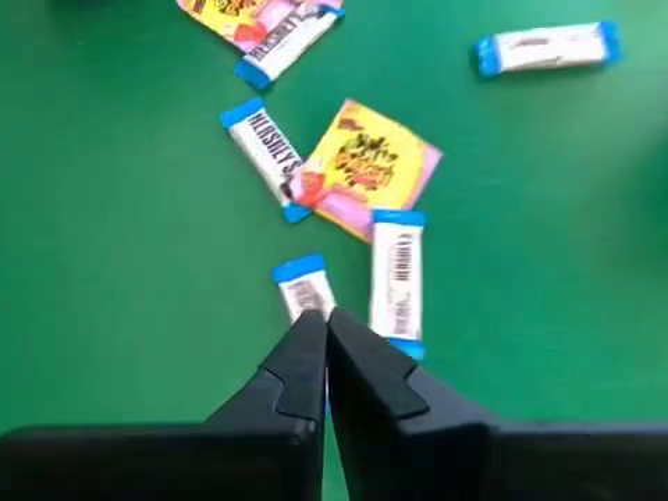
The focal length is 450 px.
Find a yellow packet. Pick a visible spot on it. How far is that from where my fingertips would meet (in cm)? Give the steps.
Where the fingertips would meet: pixel (329, 326), depth ≈ 10.9 cm
Yellow packet: pixel (372, 162), depth ≈ 29.8 cm
Ahead = object depth - fingertip depth = 29.8 - 10.9 = 18.9 cm
Right of the fingertips ≈ 4.7 cm
Down from the fingertips ≈ -7.7 cm
Distance = √(ahead² + right² + down²) = √(18.9² + 4.7² + (-7.7)²) = 20.9 cm
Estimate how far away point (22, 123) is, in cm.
34.2
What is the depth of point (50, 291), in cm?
30.0
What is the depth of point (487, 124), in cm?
30.9
